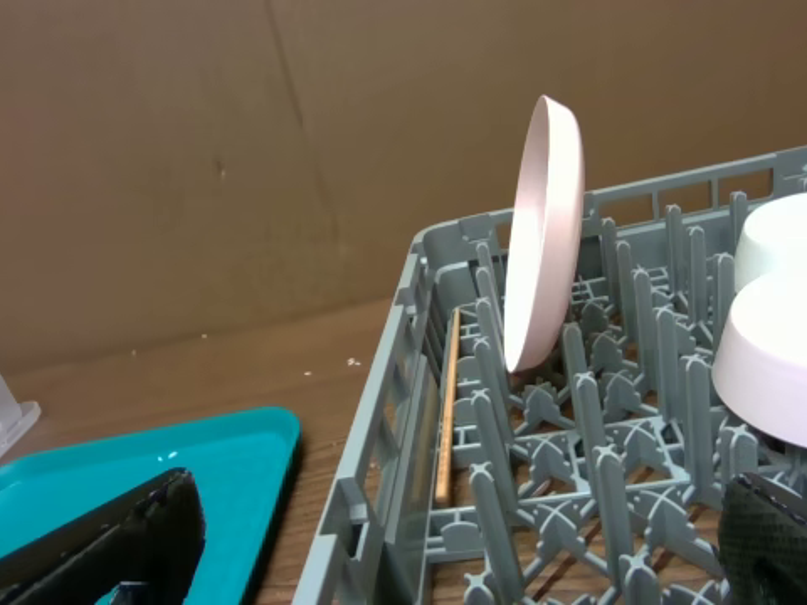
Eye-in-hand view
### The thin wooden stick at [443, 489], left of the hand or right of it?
left

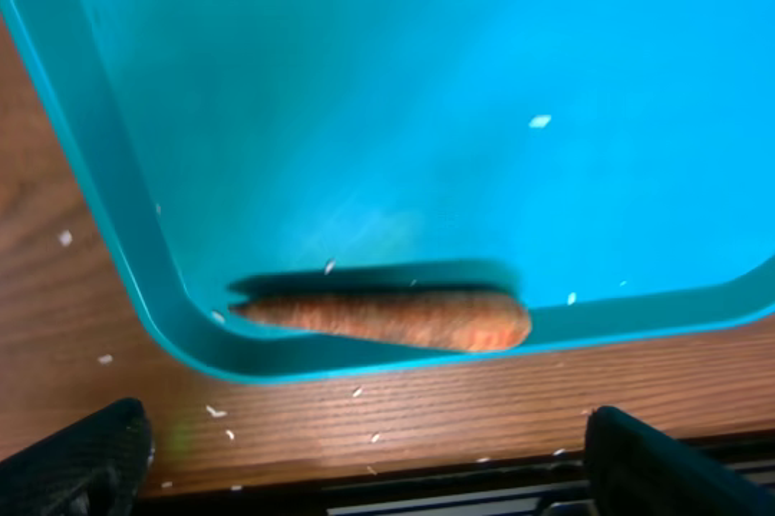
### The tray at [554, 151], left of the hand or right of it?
right

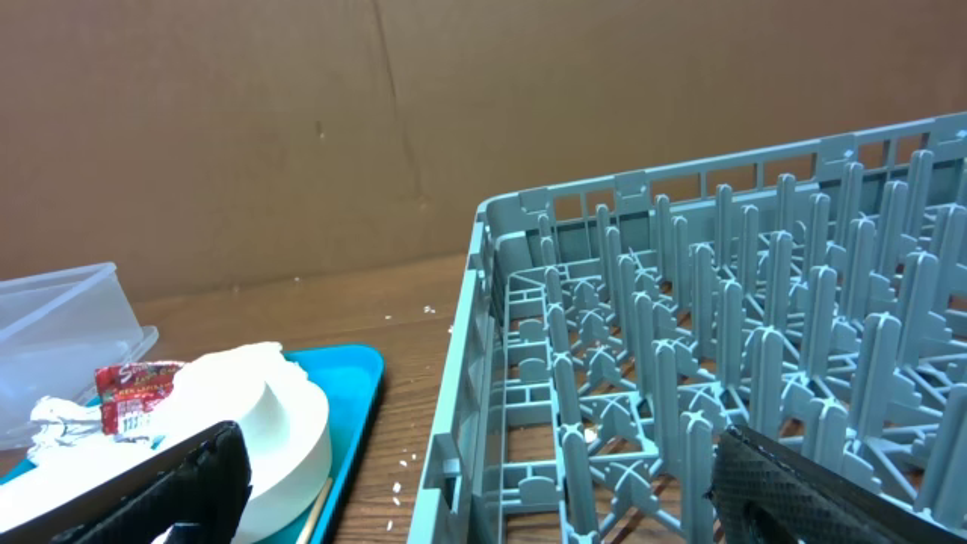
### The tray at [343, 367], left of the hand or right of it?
left

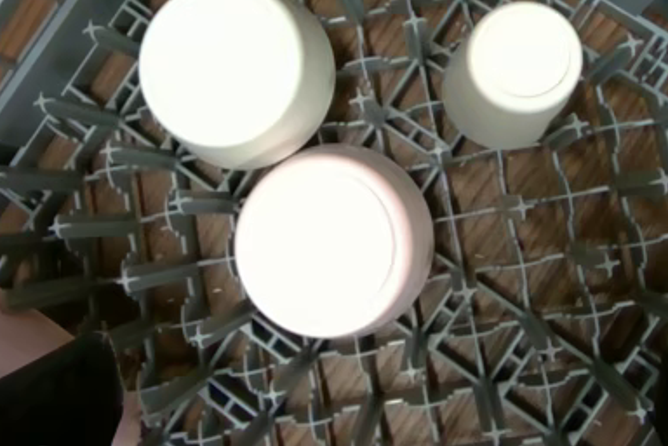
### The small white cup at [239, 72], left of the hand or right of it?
left

